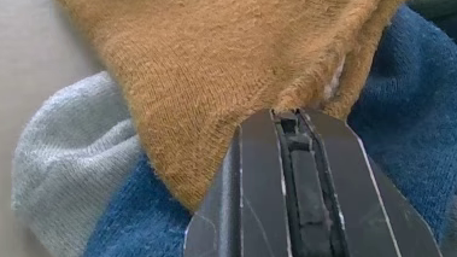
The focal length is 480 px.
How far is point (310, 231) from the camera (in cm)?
6.2
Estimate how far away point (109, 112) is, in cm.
13.4
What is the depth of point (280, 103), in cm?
10.6
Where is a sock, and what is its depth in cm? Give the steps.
Pixel: (77, 151)
Edge pixels: (34, 232), (113, 82)
Size in pixels = sqrt((113 - 34)**2 + (232 - 82)**2) = 170 px
Real size ~ 4.5 cm
Distance from the camera = focal length * real size / size in pixels = 480 * 4.5 / 170 = 12.7 cm
